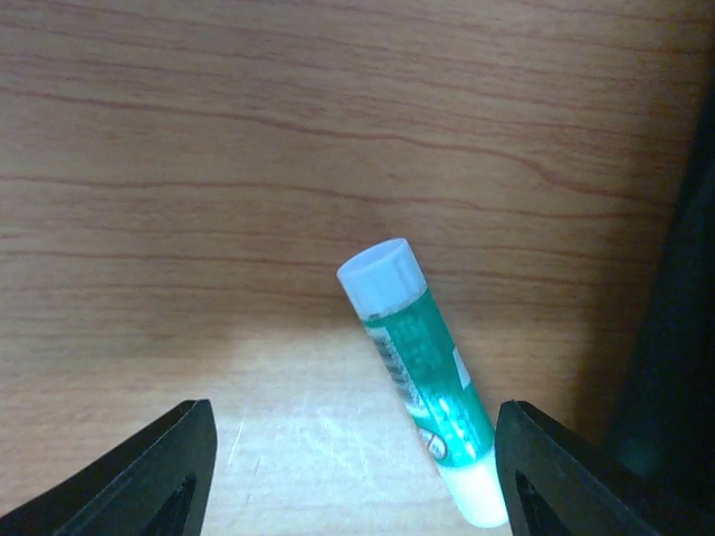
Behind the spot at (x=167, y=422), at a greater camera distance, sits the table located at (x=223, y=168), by 2.9 cm.
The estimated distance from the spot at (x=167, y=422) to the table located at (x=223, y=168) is 6.2 cm.
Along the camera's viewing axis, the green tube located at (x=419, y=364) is 10.8 cm out.
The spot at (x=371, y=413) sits 12.8 cm from the camera.
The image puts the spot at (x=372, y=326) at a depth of 10.8 cm.
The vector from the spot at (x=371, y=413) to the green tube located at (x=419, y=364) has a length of 3.0 cm.
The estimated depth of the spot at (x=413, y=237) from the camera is 12.1 cm.
